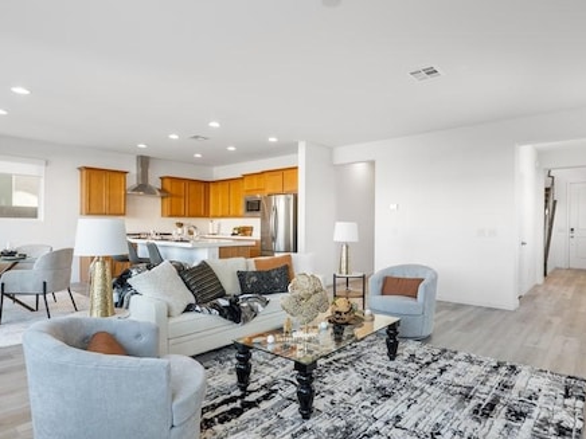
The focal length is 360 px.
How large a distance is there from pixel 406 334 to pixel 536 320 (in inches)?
79.4

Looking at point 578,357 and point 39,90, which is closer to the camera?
point 578,357

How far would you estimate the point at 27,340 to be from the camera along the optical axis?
5.49 ft

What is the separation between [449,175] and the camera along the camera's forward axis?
549 centimetres

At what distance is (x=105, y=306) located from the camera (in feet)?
9.17

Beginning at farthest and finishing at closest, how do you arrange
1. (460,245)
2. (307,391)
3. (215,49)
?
1. (460,245)
2. (215,49)
3. (307,391)

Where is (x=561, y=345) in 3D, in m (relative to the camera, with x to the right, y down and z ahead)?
(2.73, 1.28, 3.40)

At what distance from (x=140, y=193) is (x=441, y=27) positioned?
22.6ft

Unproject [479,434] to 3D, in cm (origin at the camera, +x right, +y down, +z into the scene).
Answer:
(110, 126, 198)

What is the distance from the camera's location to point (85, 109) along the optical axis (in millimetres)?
4974

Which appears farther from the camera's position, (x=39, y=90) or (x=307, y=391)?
(x=39, y=90)

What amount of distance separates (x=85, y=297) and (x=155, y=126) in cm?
295

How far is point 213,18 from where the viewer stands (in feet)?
8.85

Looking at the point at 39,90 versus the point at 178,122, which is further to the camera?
the point at 178,122

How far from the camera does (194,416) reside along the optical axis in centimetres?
183

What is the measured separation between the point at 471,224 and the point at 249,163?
17.0 feet

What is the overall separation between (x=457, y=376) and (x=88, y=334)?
261 centimetres

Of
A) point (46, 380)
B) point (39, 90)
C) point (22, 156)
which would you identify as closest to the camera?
point (46, 380)

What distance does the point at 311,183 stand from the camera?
6539mm

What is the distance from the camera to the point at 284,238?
277 inches

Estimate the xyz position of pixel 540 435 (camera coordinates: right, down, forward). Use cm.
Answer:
(145, 126, 194)

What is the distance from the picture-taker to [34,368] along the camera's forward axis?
1.62 metres

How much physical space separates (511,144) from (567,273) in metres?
5.62
